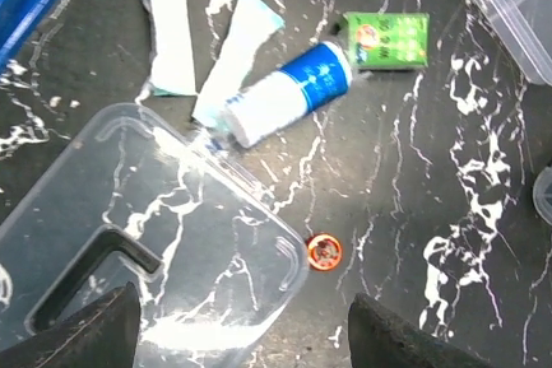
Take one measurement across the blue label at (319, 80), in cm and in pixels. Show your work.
True size ≈ 3.3 cm
Opposite edges: (302, 54), (332, 98)
Size in pixels = sqrt((332 - 302)^2 + (98 - 54)^2) = 53 px
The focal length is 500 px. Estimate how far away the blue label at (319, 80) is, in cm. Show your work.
Distance from the camera = focal length * true size / size in pixels = 500 * 3.3 / 53 = 31.1 cm
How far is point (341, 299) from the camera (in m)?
0.355
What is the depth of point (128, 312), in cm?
14.1
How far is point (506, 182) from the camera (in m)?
0.375
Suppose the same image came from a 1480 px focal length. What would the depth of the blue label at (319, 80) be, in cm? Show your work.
Distance from the camera = focal length * true size / size in pixels = 1480 * 3.3 / 53 = 92.2 cm
